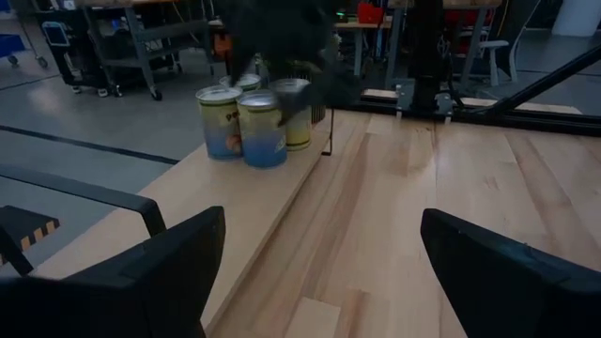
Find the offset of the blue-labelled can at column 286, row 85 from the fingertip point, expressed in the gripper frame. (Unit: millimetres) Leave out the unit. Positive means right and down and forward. (-35, -21, +377)
